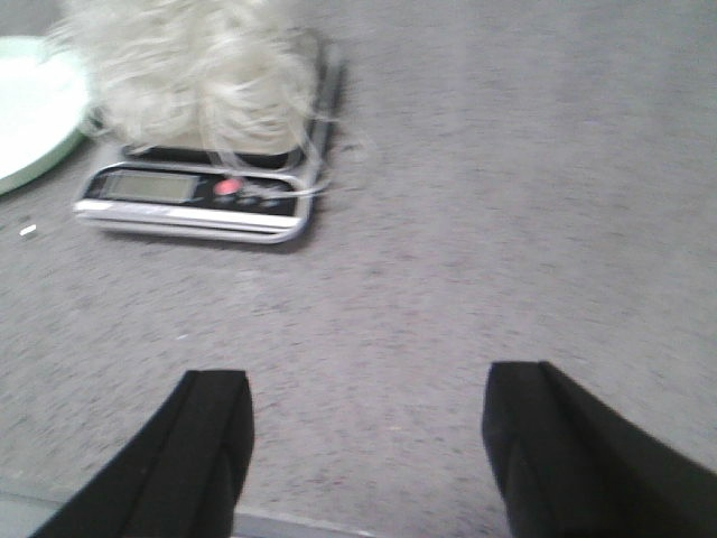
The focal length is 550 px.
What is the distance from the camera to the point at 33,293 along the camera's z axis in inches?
13.28

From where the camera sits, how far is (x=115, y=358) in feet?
1.02

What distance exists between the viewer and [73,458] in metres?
0.28

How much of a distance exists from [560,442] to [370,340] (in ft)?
0.74

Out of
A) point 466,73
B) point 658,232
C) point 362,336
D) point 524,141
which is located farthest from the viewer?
point 466,73

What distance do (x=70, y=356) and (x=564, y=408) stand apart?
0.964ft

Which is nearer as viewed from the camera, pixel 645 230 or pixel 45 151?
pixel 645 230

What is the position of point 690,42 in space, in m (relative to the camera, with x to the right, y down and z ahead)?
(0.280, -0.179, 0.464)

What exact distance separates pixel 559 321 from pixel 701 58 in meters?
0.29

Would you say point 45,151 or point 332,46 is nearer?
point 45,151

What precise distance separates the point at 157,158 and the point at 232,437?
31.0 cm

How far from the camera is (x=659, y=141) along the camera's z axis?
0.40 metres

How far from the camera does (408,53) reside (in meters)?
0.47

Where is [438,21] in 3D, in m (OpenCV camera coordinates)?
(0.074, -0.208, 0.494)

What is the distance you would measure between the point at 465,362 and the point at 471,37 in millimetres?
306

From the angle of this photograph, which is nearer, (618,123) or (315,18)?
(618,123)

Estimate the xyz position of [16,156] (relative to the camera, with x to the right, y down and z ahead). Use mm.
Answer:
(-245, -72, 403)

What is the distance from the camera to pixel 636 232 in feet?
1.15

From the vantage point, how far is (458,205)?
36.7 centimetres

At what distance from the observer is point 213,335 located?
1.036 feet

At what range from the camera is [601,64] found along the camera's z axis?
1.478 feet

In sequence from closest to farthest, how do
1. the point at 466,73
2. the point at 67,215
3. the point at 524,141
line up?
the point at 67,215, the point at 524,141, the point at 466,73

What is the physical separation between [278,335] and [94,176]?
166 millimetres
